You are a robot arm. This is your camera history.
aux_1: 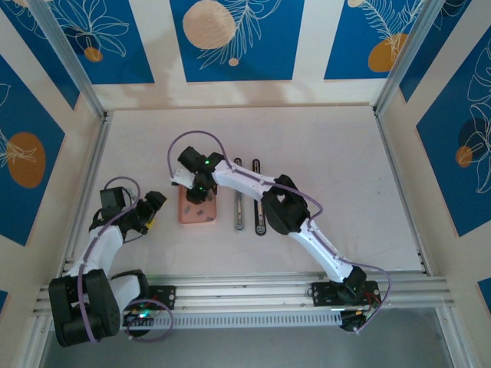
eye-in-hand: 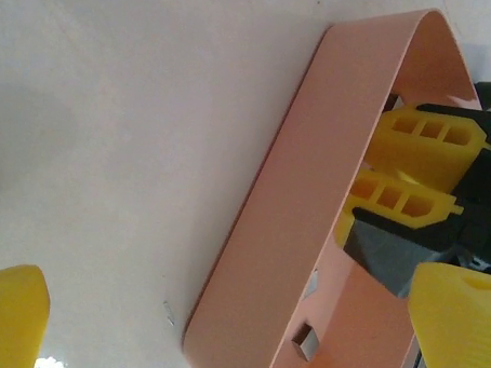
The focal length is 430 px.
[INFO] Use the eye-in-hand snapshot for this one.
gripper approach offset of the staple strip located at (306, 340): 0.084 meters
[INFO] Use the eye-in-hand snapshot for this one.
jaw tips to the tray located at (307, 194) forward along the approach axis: 0.060 meters
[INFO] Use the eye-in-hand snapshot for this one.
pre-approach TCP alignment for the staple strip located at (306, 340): right: 0.043 meters, down: 0.127 meters
